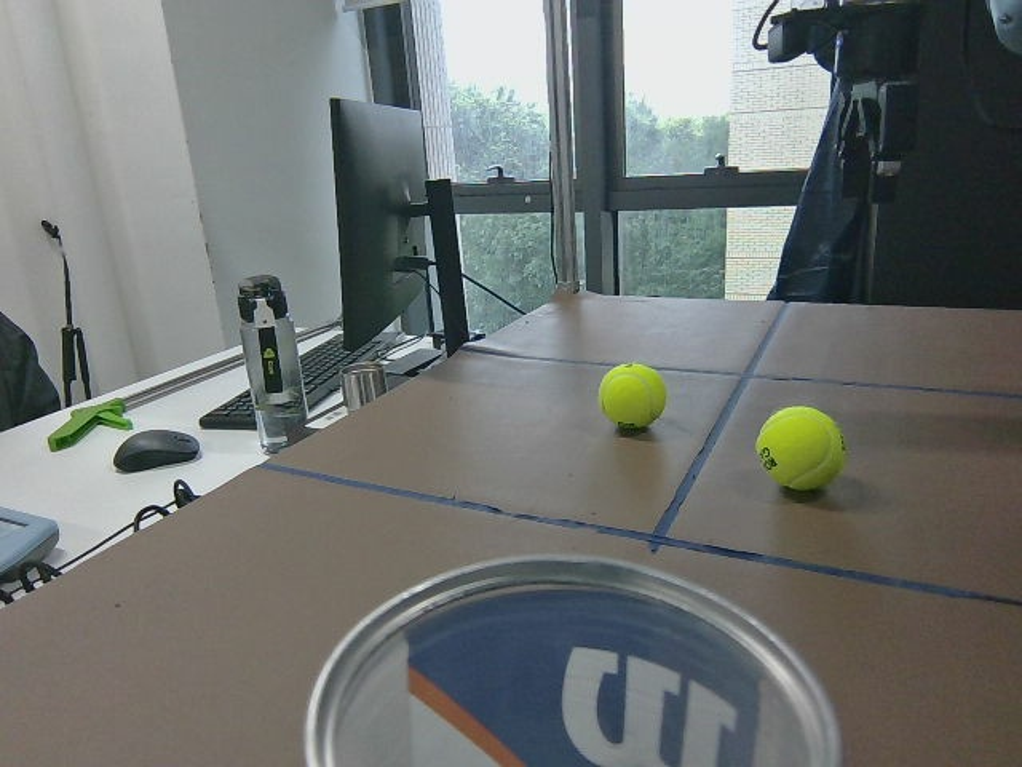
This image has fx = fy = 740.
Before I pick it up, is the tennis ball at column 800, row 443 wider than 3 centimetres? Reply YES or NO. YES.
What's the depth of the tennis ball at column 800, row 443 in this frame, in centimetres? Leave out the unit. 58.6
